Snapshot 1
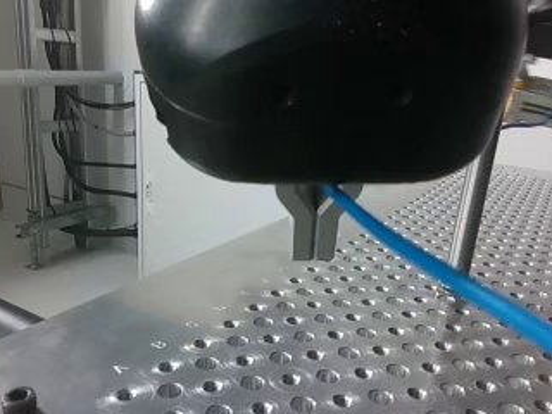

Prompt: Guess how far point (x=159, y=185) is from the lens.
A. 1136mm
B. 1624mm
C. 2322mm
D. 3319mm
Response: B. 1624mm

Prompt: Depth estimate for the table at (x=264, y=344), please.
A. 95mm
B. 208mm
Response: B. 208mm

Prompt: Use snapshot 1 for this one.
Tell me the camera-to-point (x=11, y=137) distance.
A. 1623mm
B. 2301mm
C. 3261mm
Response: B. 2301mm

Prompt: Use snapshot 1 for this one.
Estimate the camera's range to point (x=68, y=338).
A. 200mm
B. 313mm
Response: A. 200mm

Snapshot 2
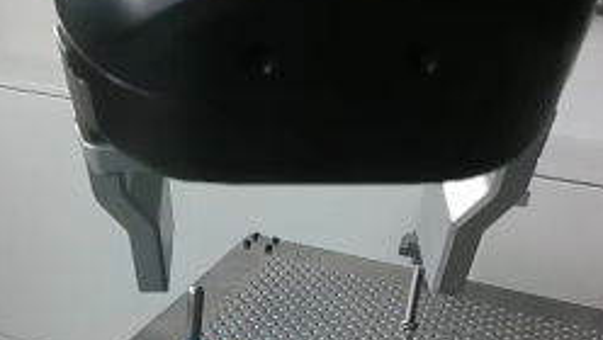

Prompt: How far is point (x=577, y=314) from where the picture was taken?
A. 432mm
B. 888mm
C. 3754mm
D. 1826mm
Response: B. 888mm

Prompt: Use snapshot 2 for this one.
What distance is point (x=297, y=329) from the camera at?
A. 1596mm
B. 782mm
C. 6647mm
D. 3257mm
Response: B. 782mm

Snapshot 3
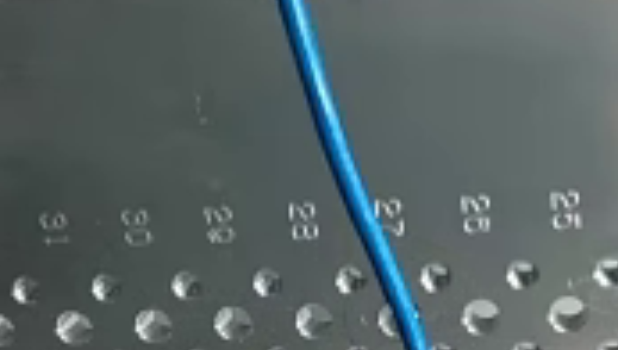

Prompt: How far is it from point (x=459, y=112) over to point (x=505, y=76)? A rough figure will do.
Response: 13mm

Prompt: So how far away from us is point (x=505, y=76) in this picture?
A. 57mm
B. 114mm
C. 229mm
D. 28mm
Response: C. 229mm

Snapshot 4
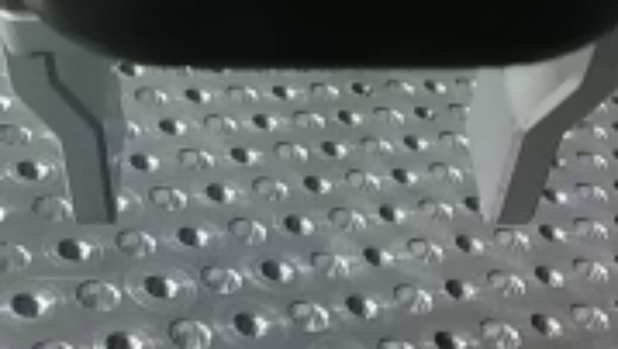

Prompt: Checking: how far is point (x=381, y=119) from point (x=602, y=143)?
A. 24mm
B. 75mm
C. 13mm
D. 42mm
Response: B. 75mm

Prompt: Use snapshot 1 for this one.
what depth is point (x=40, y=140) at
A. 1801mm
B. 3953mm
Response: A. 1801mm

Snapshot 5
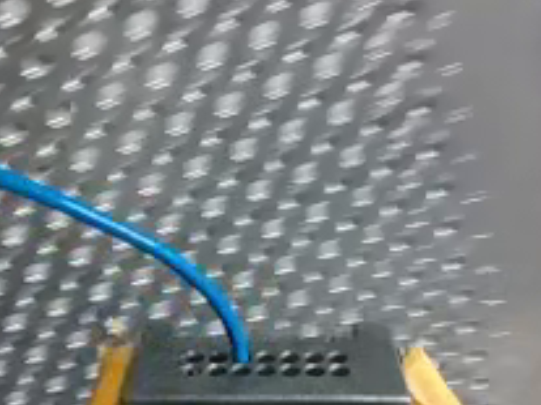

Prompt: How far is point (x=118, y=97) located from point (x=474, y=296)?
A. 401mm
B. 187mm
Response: B. 187mm

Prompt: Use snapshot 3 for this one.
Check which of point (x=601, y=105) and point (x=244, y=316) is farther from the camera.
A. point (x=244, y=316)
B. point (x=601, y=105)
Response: A. point (x=244, y=316)

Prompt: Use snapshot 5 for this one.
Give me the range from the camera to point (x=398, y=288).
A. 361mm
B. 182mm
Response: A. 361mm

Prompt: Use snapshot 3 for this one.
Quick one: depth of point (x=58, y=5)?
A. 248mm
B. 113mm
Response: A. 248mm

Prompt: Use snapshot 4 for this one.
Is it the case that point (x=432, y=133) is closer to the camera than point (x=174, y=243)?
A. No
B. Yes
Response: A. No

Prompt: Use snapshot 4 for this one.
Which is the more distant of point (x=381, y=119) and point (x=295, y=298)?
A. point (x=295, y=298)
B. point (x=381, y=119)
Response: B. point (x=381, y=119)

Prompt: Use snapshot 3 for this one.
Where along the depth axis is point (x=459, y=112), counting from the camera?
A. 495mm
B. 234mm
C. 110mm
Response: B. 234mm

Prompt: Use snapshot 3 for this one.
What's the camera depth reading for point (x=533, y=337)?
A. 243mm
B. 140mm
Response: A. 243mm

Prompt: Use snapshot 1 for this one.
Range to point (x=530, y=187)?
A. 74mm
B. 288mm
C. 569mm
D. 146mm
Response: C. 569mm

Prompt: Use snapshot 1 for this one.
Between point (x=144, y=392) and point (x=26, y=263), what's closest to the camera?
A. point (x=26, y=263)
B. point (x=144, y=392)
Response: B. point (x=144, y=392)

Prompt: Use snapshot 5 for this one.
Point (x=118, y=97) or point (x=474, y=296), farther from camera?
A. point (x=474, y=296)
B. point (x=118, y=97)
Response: A. point (x=474, y=296)

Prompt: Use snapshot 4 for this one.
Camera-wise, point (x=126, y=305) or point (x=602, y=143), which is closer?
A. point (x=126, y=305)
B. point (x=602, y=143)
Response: A. point (x=126, y=305)

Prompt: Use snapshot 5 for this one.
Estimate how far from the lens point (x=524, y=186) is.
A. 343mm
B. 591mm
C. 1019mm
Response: A. 343mm

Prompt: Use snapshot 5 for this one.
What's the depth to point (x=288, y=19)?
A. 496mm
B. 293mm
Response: B. 293mm

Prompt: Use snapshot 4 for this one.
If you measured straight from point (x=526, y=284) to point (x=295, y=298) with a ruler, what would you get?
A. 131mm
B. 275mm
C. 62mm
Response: C. 62mm

